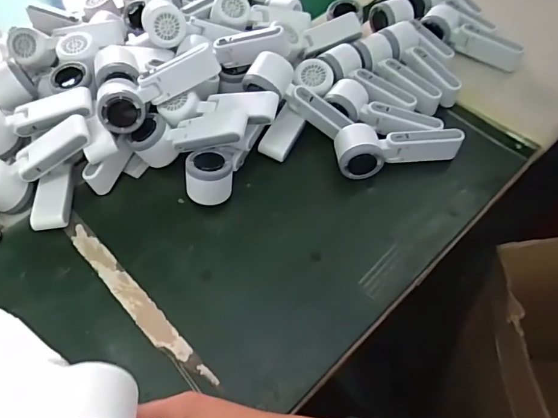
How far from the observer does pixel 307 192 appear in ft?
1.954

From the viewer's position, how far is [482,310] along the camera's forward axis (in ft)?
2.393

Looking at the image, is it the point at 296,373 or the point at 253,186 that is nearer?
the point at 296,373

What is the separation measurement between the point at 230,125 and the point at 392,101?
249mm

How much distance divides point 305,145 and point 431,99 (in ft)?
0.630

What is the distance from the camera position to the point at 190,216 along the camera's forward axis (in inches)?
22.24

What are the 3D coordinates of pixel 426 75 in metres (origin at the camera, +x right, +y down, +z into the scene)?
(0.218, -0.197, 0.659)

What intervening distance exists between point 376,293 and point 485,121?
12.74 inches

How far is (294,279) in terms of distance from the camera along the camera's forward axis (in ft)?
1.741

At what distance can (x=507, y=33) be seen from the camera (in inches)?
33.85

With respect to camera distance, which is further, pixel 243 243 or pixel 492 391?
pixel 492 391

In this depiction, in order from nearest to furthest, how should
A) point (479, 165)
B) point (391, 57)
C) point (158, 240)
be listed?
point (158, 240) < point (479, 165) < point (391, 57)

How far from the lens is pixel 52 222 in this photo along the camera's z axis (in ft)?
1.792

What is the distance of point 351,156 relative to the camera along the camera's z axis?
1.885 ft

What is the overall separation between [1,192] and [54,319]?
18.2 centimetres

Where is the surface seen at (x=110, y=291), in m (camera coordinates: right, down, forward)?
(-0.195, 0.096, 0.516)

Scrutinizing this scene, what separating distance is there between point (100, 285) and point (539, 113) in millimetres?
687

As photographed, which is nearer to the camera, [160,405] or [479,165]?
[160,405]

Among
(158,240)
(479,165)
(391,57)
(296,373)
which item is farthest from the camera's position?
(391,57)

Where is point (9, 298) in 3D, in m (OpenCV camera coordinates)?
(-0.313, 0.104, 0.518)

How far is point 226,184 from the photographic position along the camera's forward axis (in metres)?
0.576

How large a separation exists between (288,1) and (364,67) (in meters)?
0.184

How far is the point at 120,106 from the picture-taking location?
0.565 metres
